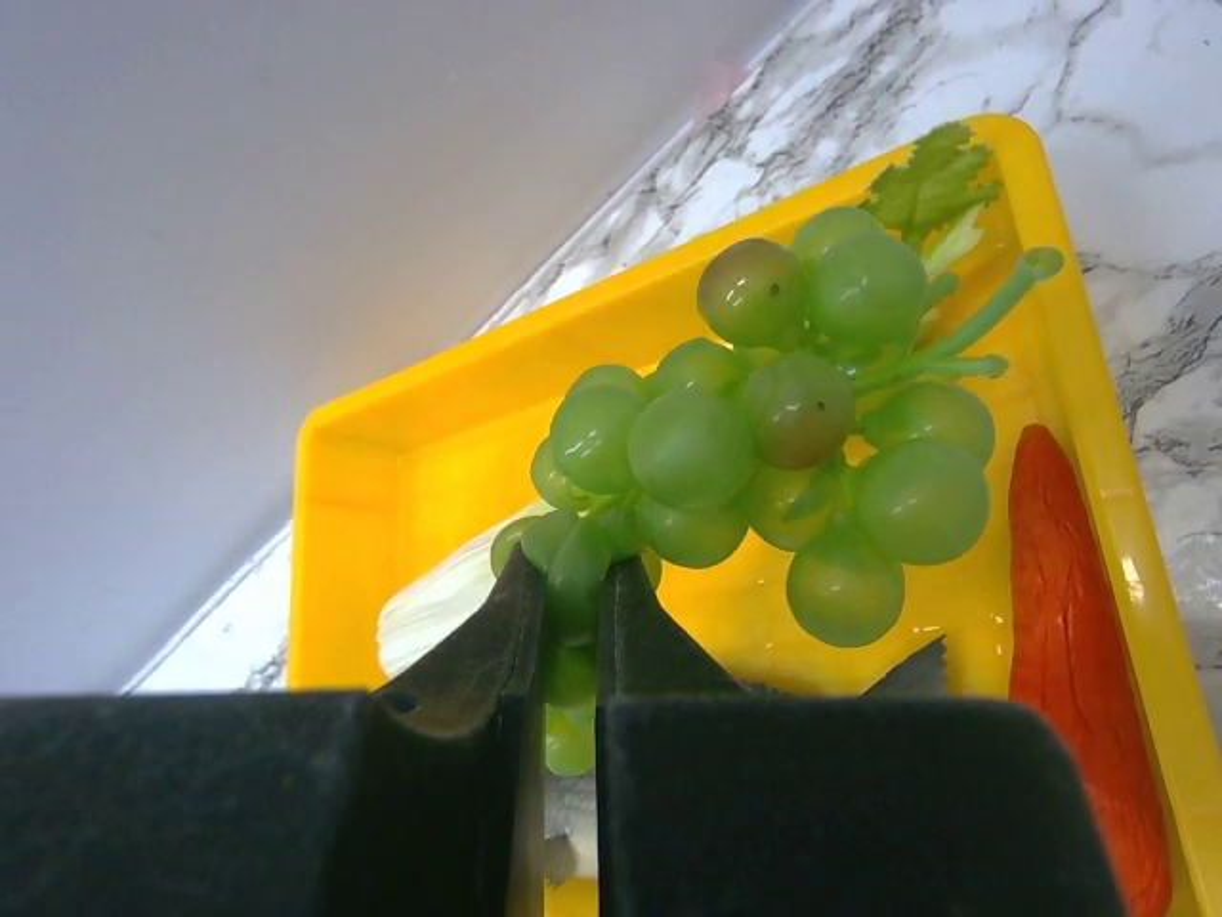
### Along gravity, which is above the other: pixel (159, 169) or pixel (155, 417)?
pixel (159, 169)

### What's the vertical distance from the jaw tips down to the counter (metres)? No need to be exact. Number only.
0.17

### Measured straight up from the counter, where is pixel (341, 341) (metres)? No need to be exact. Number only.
0.06

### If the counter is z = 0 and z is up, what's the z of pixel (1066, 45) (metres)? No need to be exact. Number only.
0.00

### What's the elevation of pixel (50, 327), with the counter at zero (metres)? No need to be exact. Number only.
0.18

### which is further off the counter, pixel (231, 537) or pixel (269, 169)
pixel (269, 169)

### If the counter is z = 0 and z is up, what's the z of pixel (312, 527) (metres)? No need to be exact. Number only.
0.06

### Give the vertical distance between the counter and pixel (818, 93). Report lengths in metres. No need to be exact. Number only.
0.00

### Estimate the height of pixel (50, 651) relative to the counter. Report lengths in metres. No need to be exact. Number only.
0.07

